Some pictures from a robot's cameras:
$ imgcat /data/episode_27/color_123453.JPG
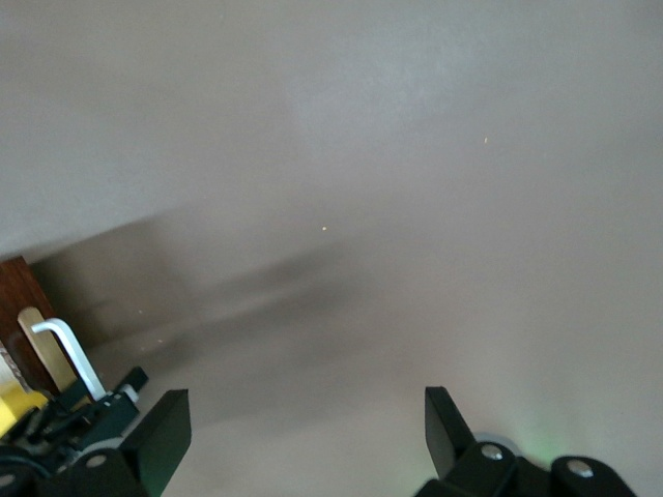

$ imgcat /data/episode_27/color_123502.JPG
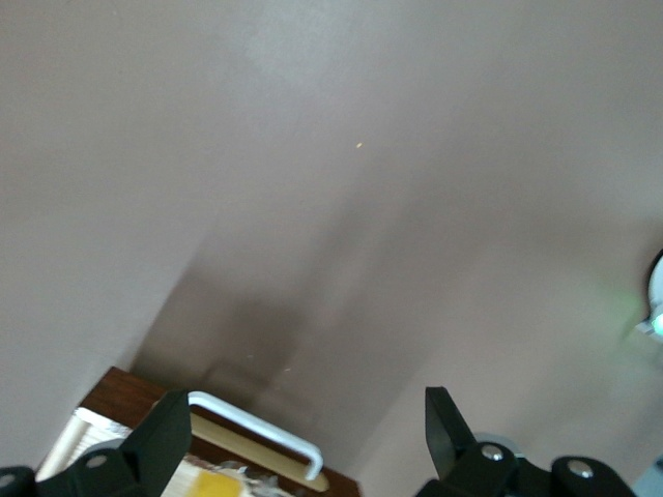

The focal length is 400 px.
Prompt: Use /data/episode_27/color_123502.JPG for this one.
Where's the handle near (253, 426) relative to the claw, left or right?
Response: Left.

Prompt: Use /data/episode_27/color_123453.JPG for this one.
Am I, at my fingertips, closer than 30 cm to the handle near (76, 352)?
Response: No.

